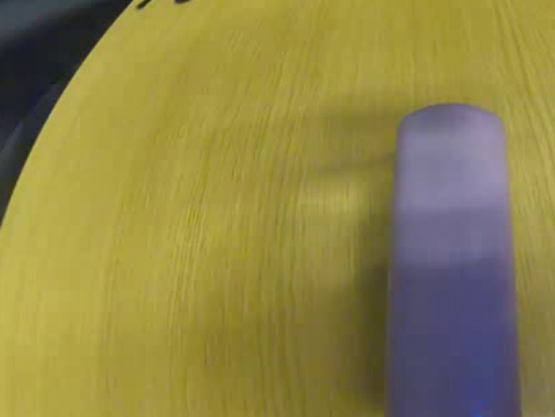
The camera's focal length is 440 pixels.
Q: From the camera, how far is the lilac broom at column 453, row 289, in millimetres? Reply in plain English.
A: 107 mm or so.
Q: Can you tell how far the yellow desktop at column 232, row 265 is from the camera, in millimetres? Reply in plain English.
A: That's 204 mm.
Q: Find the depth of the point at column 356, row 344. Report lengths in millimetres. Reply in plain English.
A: Around 156 mm.
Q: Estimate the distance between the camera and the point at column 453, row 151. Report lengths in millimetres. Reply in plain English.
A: About 130 mm from the camera.
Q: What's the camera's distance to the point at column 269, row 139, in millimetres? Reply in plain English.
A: Roughly 235 mm.
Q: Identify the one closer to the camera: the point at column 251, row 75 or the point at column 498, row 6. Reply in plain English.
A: It looks like the point at column 498, row 6 is nearer.
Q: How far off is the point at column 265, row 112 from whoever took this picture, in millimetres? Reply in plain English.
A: It's 249 mm away.
